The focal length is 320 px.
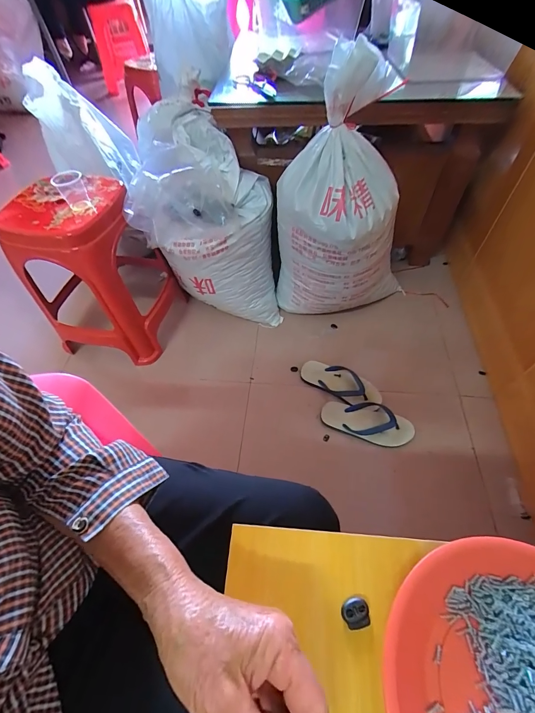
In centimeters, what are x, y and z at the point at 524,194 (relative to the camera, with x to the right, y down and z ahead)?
(66.4, -41.8, 83.8)

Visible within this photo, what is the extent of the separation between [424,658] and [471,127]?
1.139 metres

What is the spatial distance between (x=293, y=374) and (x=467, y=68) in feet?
2.990

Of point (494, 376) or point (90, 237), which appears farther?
point (494, 376)

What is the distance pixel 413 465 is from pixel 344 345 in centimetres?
38.4

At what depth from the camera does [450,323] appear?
1.040 metres

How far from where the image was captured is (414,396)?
2.985ft

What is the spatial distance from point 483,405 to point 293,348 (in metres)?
0.542

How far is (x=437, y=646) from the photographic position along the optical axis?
247 mm

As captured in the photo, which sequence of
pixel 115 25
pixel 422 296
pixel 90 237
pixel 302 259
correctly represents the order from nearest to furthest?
pixel 90 237 < pixel 302 259 < pixel 422 296 < pixel 115 25

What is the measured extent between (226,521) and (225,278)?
707 mm

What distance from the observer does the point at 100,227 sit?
765 mm

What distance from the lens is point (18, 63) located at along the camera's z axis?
189.6 cm

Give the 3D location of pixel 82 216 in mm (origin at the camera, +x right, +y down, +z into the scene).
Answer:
(-420, -318, 735)

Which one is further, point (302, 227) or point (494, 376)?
point (494, 376)

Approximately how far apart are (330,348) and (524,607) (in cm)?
78.3

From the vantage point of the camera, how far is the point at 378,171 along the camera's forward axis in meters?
0.784

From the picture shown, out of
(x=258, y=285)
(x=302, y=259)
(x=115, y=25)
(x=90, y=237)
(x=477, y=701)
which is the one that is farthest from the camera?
(x=115, y=25)

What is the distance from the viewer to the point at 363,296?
967 millimetres

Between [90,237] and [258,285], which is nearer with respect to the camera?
[90,237]

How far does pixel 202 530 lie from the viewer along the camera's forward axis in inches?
14.56

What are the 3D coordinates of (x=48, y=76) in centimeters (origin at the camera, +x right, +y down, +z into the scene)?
(-59.8, -76.6, 88.5)

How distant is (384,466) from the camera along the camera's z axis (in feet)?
2.662
